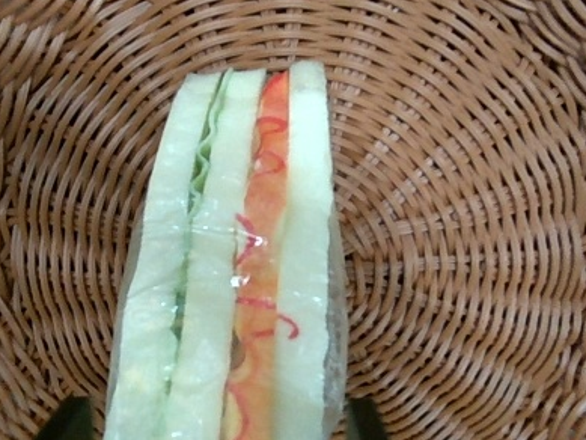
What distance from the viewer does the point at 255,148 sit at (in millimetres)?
163

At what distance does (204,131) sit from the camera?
0.550 feet

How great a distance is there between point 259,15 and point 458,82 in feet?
0.233

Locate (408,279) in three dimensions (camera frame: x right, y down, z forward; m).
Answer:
(0.042, 0.022, 0.213)

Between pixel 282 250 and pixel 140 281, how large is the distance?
3.6 cm

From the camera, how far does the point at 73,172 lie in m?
0.207

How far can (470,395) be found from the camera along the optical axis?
22.2cm

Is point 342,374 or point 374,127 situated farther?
point 374,127

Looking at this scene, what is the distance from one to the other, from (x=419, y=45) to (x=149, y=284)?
123mm

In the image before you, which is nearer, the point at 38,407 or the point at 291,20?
the point at 291,20

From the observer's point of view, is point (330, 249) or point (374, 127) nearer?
point (330, 249)

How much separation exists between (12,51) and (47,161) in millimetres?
40

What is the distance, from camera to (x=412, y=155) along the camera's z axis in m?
0.205

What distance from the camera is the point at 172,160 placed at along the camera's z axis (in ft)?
0.537

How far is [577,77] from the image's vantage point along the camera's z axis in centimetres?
19.6

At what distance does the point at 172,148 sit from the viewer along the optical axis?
166mm

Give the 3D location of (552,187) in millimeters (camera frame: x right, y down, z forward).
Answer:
(89, -11, 206)

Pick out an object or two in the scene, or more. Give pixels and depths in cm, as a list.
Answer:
- wrapped sandwich [232, 347]: 13.3 cm
- round wicker basket [505, 208]: 20.6 cm
